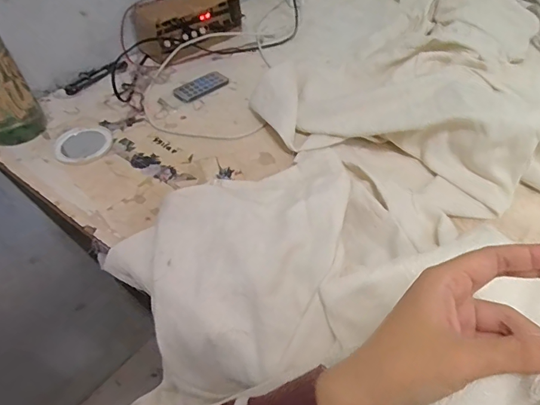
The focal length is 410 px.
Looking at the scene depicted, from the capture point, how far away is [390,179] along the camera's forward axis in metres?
0.457

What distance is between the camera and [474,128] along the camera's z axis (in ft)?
1.445

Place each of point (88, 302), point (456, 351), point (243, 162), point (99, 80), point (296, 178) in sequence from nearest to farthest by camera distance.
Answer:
point (456, 351)
point (296, 178)
point (243, 162)
point (99, 80)
point (88, 302)

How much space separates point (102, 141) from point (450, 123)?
44.8 centimetres

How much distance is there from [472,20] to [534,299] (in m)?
0.568

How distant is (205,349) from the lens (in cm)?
36.1

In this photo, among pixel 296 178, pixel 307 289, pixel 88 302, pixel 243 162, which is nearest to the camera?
pixel 307 289

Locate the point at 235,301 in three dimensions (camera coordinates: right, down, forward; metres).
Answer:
(-0.030, 0.087, 0.365)

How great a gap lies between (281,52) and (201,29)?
0.147 metres

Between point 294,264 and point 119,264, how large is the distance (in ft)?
0.645

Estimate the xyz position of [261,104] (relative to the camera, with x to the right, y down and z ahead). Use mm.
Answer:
(-11, -139, 571)

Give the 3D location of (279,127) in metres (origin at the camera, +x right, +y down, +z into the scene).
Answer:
(0.013, -0.100, 0.540)

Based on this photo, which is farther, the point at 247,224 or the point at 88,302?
the point at 88,302

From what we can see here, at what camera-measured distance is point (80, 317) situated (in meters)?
0.949

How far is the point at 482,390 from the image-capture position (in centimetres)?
21.5

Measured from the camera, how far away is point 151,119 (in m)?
0.602

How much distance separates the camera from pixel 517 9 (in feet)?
2.209

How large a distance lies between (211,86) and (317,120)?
0.205 m

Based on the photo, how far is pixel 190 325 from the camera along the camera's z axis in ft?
1.187

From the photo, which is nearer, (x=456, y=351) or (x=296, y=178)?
(x=456, y=351)

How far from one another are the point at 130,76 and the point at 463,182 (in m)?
0.537

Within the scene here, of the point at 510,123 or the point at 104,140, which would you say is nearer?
the point at 510,123

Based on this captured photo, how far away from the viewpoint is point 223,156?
1.779 feet
